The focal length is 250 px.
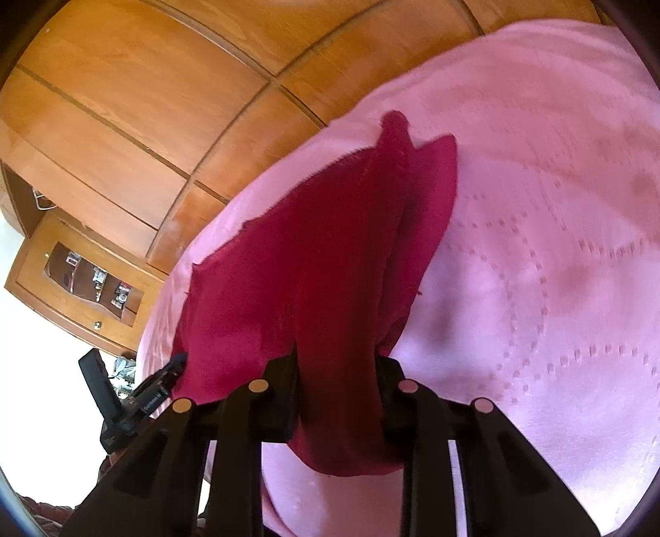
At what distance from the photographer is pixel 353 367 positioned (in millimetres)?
83

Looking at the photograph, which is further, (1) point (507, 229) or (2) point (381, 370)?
(1) point (507, 229)

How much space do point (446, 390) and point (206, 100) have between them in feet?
1.96

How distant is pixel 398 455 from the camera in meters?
0.07

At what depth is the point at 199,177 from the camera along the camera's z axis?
1.884 ft

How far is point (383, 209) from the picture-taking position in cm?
11.2

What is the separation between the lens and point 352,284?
0.320 feet

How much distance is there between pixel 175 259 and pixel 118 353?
64.29 inches

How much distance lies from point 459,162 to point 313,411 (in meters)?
0.18

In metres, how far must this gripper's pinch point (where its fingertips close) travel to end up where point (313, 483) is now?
0.10

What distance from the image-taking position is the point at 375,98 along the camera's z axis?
1.052ft

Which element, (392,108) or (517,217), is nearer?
(517,217)

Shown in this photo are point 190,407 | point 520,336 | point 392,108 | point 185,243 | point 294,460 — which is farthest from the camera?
point 185,243

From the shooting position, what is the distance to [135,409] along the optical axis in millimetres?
222

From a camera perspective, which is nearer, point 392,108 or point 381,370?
point 381,370

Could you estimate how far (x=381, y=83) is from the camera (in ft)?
1.16

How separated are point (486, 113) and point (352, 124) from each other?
213mm

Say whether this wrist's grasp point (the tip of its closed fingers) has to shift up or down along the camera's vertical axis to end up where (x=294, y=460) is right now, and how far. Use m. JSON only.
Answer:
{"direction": "down", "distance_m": 0.097}

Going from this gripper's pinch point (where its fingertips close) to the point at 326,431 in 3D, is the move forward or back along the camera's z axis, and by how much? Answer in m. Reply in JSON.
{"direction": "back", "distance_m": 0.052}

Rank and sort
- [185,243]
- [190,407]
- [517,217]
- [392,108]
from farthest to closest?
[185,243] → [392,108] → [517,217] → [190,407]

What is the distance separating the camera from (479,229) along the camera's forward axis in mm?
127

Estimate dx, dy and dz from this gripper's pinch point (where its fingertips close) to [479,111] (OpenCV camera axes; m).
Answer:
(0.133, -0.183, 0.033)

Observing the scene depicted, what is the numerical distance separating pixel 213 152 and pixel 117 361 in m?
2.15

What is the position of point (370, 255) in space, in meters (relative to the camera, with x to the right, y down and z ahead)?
(0.017, -0.008, 0.103)

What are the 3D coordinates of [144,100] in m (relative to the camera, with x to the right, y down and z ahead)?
(-0.430, -0.410, 0.370)

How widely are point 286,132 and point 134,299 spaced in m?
2.84

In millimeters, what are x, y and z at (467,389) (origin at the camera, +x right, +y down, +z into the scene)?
(66, 54, 100)
